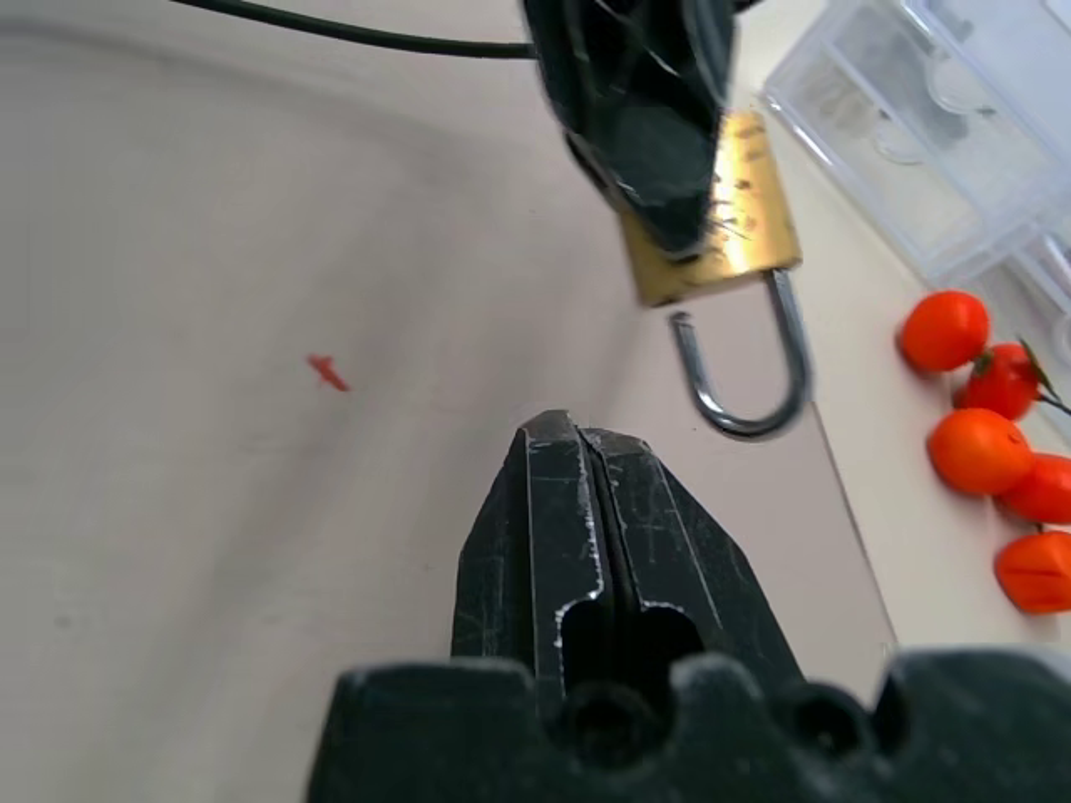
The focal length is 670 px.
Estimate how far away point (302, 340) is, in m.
0.204
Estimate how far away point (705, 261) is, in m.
0.094
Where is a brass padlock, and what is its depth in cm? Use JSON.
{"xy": [753, 235], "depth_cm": 9.3}
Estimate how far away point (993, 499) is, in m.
0.333
